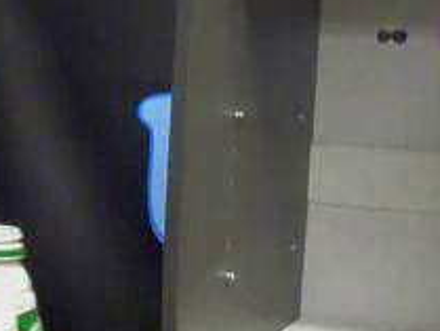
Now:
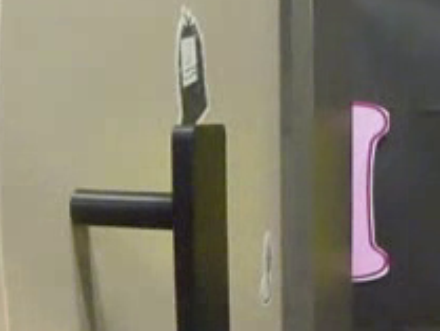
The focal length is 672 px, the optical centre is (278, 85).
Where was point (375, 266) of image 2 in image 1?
out of view
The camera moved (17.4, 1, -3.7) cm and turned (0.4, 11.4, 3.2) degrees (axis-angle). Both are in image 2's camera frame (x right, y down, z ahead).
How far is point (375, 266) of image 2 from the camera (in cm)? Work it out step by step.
In image 1: out of view, so can't triangulate
Estimated depth: about 98.7 cm
